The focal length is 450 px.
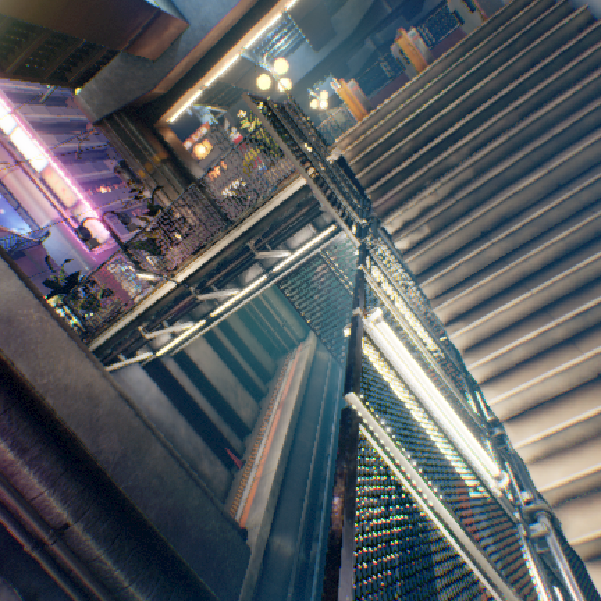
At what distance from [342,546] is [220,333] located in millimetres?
17242

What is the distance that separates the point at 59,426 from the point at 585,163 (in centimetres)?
963

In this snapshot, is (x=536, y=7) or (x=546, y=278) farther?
(x=536, y=7)

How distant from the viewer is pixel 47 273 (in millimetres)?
26460

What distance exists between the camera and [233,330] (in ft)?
64.7

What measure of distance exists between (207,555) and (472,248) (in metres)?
8.36

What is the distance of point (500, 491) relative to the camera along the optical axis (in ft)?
14.0

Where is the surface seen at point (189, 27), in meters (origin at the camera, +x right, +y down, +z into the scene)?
(-4.52, -11.13, 16.88)

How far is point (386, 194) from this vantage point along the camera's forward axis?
7243mm

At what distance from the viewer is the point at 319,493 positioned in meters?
13.4

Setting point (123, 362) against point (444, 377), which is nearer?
point (444, 377)

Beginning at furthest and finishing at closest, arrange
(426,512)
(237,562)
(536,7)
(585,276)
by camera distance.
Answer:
(237,562)
(536,7)
(585,276)
(426,512)

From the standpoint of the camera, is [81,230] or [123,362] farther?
[81,230]

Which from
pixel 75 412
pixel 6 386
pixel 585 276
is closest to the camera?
pixel 585 276

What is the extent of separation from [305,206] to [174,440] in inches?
312

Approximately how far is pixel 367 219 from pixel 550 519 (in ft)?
13.8

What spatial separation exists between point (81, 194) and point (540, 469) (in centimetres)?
3785

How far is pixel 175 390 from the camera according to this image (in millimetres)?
14994

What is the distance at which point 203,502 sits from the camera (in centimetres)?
1046

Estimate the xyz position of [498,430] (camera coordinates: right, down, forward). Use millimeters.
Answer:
(2139, 1390, 5195)

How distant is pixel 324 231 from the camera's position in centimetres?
1151

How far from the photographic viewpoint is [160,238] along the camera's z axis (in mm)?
10709

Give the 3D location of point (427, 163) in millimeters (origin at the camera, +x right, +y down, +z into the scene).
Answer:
(1983, -2194, 7039)
